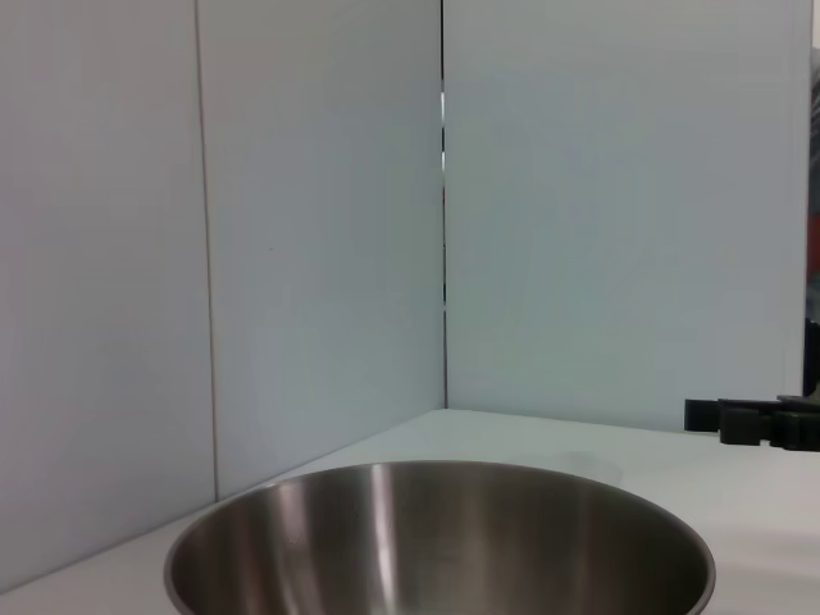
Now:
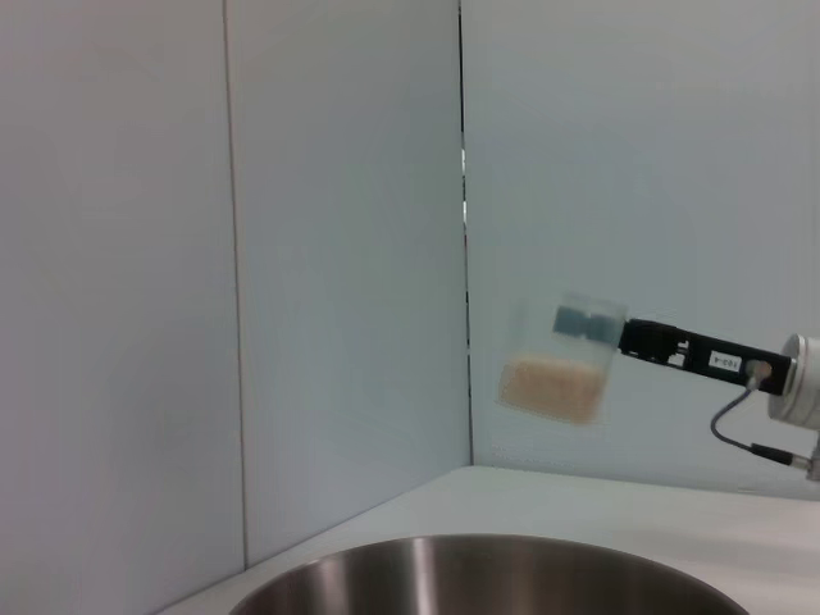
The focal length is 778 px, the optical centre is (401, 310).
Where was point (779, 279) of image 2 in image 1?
[752, 225]
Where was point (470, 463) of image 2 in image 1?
[445, 406]
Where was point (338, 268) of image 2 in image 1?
[312, 207]
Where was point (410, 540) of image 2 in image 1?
[368, 465]
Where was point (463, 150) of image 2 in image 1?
[442, 95]
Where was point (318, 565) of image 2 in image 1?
[276, 488]
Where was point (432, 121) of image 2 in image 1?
[410, 60]
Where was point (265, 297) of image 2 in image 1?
[236, 234]
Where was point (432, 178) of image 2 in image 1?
[410, 119]
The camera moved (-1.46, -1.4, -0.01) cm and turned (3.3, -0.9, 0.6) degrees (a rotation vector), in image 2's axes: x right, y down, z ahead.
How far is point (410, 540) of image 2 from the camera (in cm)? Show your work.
In image 1: (368, 465)
Lens distortion: small
With the camera's turn undone = (368, 465) rotated by (-3.3, 0.9, -0.6) degrees = (382, 512)
Parallax in x = 382 - 410 = -28 px
Pixels from centre = 382 - 401 = -19 px
Depth = (focal length * move right - pixels from centre * move ahead) / parallax = (778 * (-1.46) - (-19) * (-0.01)) / (-28) = (-1135.88 - 0.19) / (-28) = -1136.07 / (-28) = 40.6 cm
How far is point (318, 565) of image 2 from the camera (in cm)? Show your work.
In image 1: (276, 488)
Lens distortion: small
With the camera's turn undone = (276, 488) rotated by (-3.3, 0.9, -0.6) degrees = (289, 537)
Parallax in x = 289 - 318 = -29 px
Pixels from centre = 289 - 401 = -112 px
Depth = (focal length * move right - pixels from centre * move ahead) / parallax = (778 * (-1.46) - (-112) * (-0.01)) / (-29) = (-1135.88 - 1.12) / (-29) = -1137 / (-29) = 39.2 cm
